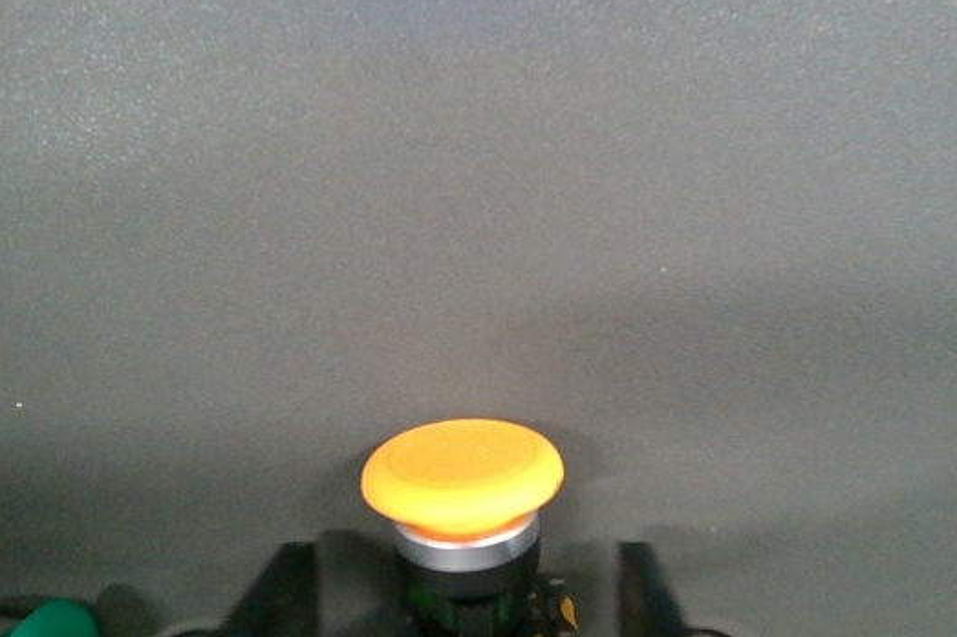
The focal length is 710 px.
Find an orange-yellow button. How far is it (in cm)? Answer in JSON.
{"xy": [463, 476], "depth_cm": 13.5}
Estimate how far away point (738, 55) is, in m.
0.147
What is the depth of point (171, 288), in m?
0.150
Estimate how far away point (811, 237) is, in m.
0.155
